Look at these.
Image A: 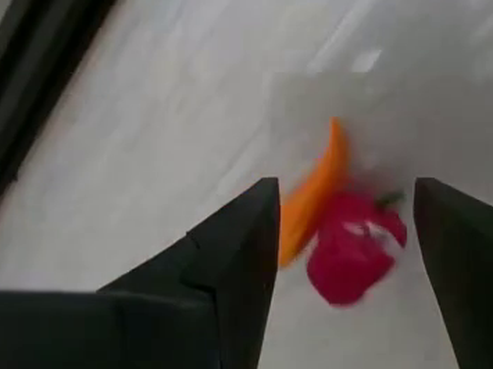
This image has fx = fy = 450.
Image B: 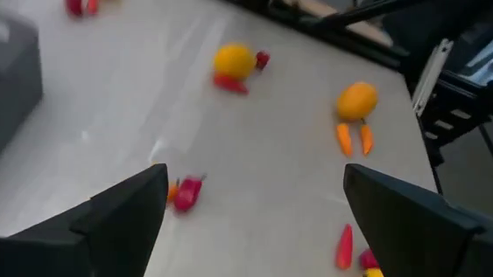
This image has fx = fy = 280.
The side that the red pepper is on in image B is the right.
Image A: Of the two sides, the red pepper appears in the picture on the right.
